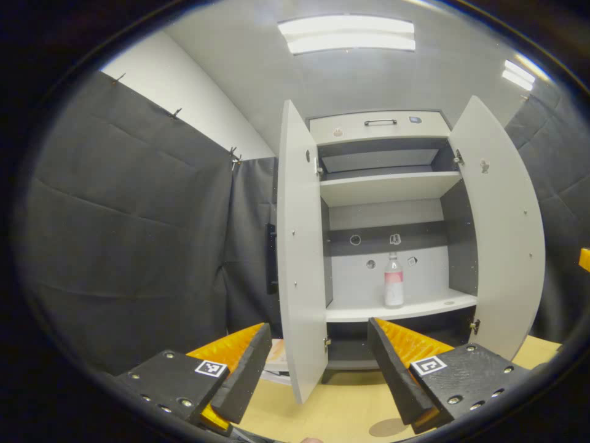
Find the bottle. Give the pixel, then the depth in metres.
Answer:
(394,280), 0.576 metres

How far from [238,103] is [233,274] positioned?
2.438 m

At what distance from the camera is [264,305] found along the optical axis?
1069 mm

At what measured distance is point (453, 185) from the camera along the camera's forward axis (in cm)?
54.2

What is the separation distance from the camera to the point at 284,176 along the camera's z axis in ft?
1.231

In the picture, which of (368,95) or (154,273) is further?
(368,95)

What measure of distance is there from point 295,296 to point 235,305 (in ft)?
3.052

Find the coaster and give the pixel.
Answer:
[387,426]

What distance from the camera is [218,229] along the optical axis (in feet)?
3.957

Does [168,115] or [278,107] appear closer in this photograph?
[168,115]

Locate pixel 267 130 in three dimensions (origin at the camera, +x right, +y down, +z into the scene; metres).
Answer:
(-0.463, -1.600, 2.748)

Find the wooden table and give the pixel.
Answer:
(343, 412)

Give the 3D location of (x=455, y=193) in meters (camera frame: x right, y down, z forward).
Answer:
(0.587, -0.120, 0.538)

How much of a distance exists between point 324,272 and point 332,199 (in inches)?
12.84

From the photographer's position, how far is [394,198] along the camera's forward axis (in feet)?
2.411

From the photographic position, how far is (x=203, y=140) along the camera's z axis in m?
1.198

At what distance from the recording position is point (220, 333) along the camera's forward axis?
0.947 metres

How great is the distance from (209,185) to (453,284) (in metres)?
1.488

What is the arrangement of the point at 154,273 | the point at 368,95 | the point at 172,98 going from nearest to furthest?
1. the point at 154,273
2. the point at 172,98
3. the point at 368,95

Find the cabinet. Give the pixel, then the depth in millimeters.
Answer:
(387, 210), 775 millimeters

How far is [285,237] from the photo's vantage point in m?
0.343
